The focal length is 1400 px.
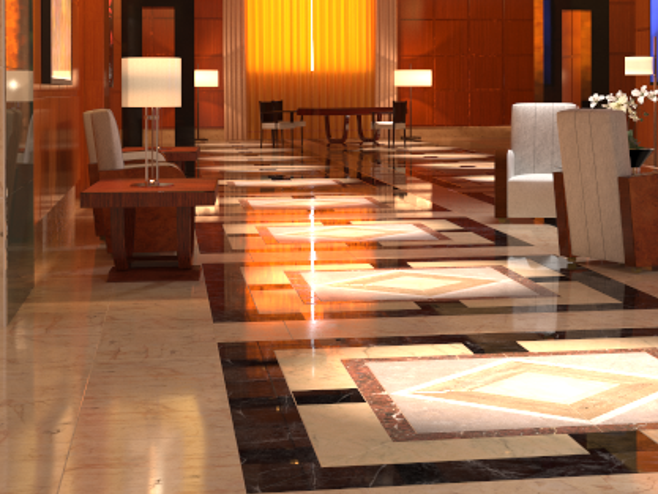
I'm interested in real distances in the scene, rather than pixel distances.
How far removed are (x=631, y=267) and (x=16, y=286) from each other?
11.5 ft

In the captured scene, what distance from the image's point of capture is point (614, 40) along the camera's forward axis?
71.4ft

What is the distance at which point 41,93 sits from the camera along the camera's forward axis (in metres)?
9.18

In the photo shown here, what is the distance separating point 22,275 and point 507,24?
25.2 meters

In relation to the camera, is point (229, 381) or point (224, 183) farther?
point (224, 183)

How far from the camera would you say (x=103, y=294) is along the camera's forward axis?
760 centimetres

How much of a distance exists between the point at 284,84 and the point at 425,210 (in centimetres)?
1860

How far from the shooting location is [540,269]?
8.43 meters

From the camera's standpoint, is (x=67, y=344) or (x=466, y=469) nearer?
(x=466, y=469)

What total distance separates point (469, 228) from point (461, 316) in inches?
168

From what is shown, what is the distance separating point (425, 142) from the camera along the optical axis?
2840cm

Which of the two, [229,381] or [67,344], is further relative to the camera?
[67,344]

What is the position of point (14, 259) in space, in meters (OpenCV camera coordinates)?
(-1.51, 0.05, 6.91)

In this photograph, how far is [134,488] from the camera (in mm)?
3939

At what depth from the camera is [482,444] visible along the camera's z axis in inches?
171

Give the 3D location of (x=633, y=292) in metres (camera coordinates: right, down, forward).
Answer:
(1.62, 0.24, 7.42)

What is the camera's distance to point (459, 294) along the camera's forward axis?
744 cm

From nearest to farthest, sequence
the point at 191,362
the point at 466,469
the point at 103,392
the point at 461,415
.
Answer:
the point at 466,469 → the point at 461,415 → the point at 103,392 → the point at 191,362

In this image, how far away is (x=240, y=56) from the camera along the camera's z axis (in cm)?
3050

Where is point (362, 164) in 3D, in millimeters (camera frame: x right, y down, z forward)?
(480, -1189, 20209)

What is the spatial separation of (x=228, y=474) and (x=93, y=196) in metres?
3.85

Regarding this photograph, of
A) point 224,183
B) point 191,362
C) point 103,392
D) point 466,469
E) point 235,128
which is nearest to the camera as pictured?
point 466,469

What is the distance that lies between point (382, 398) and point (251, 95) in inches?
1025
